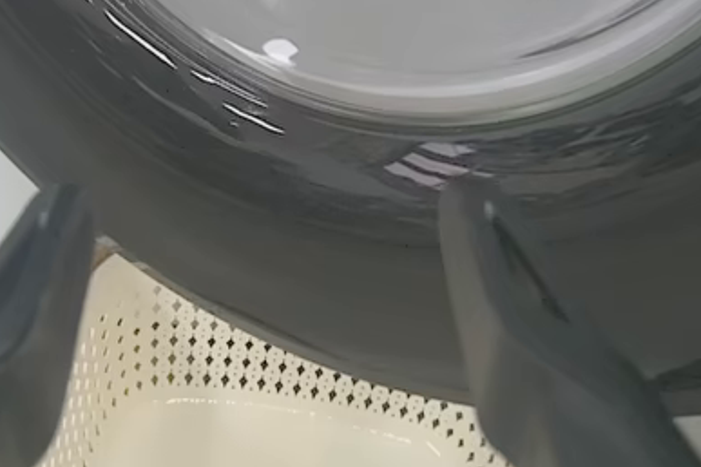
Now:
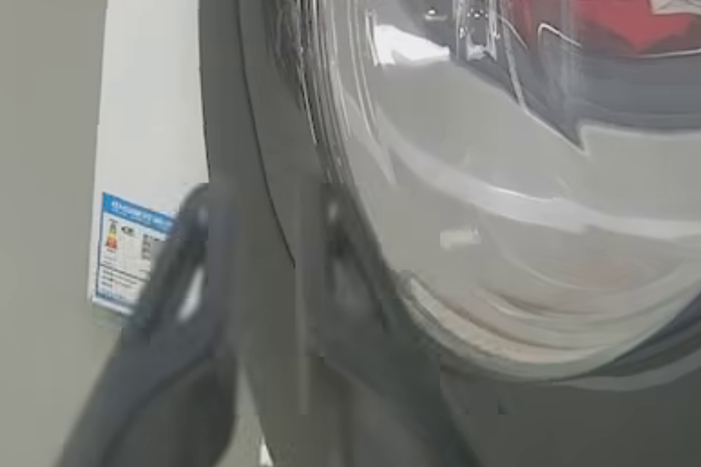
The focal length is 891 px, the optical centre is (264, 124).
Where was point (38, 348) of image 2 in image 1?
out of view
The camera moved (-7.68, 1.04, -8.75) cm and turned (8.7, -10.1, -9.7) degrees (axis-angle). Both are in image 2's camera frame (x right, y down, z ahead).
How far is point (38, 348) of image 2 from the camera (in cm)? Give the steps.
Match in image 1: out of view, so can't triangulate
Depth ≈ 65.0 cm
